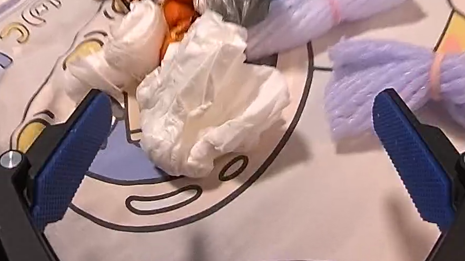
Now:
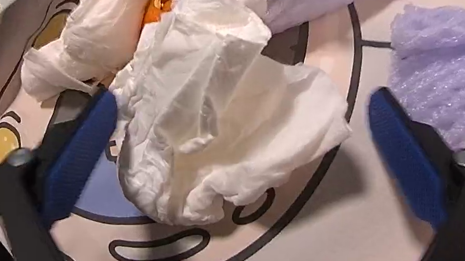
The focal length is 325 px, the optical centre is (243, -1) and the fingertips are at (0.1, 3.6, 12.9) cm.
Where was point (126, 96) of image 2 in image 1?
[153, 89]
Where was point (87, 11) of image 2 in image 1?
[127, 31]
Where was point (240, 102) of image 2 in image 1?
[228, 87]
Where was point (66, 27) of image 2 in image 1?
[105, 44]
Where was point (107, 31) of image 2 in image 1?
[141, 46]
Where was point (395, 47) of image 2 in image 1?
[333, 64]
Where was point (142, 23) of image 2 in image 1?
[164, 45]
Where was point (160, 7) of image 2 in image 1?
[175, 37]
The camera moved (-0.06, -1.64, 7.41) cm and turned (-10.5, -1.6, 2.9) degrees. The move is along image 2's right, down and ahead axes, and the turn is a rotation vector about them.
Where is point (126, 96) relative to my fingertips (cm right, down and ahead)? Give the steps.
Same point in image 1: (153, 89)
Lens distortion: significant, but it mostly cancels in the depth
Without the rotation = (153, 89) rotated by (10.5, 1.6, -2.9) degrees = (169, 31)
Parallax in y = 31 − 96 = -65 px
Pixels from centre = 31 − (-1) = 32 px
Depth = (focal length × move down − pixels from centre × move ahead) ÷ parallax = (325 × (-1.64) − 32 × 7.41) ÷ (-65) = (-533 − 237.12) ÷ (-65) = -770.12 ÷ (-65) = 11.8 cm
Right of the camera ≈ -4.6 cm
Down from the camera ≈ 3.8 cm
From the fingertips = (right, down, depth) − fingertips = (-4.6, 3.8, 11.8) − (0.1, 3.6, 12.9) = (-4.7, 0.2, -1.1) cm
Between the fingers? maybe
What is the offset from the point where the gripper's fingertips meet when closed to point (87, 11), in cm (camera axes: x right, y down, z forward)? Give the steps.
Same point in image 1: (127, 31)
Lens distortion: too large to triangulate
Depth ≈ 14.4 cm
Right of the camera ≈ -7.6 cm
Down from the camera ≈ 0.6 cm
From the fingertips = (right, down, depth) − fingertips = (-7.6, 0.6, 14.4) − (0.1, 3.6, 12.9) = (-7.7, -3.0, 1.5) cm
Between the fingers? no
